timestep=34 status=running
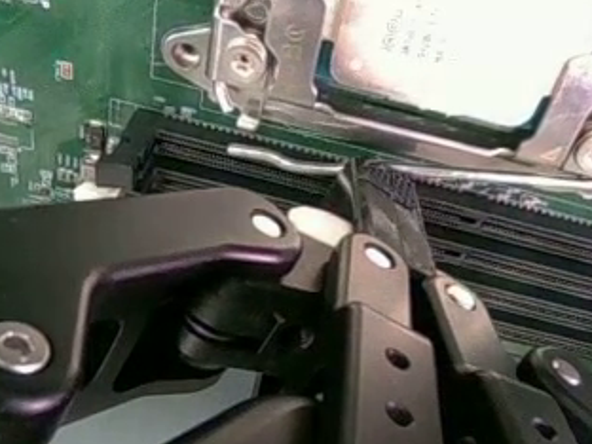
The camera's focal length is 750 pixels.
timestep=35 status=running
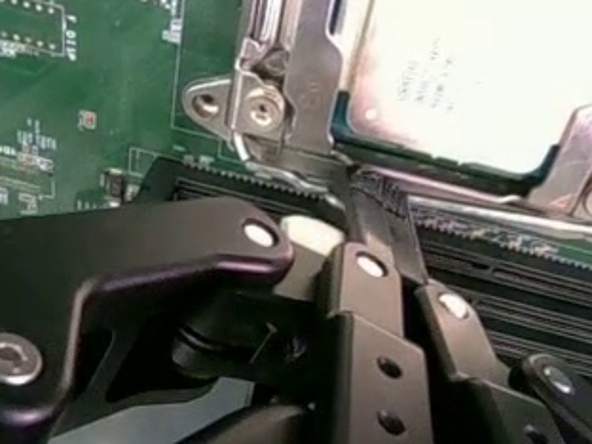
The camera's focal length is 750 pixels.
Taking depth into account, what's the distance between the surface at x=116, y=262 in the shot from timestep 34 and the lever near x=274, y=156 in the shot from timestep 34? ~7 cm
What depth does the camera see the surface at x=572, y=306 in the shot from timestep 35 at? ~17 cm
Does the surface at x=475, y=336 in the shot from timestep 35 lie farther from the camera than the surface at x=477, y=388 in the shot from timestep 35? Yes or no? yes
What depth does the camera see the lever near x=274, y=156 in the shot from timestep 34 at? ~16 cm
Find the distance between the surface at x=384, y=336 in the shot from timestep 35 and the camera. ~10 cm
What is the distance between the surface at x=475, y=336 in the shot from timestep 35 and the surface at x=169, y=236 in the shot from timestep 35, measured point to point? ~5 cm
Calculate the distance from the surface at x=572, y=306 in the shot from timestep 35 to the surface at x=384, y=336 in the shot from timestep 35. ~9 cm
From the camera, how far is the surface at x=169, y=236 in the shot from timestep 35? ~10 cm
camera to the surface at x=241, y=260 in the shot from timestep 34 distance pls ~11 cm
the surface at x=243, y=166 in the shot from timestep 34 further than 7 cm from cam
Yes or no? yes
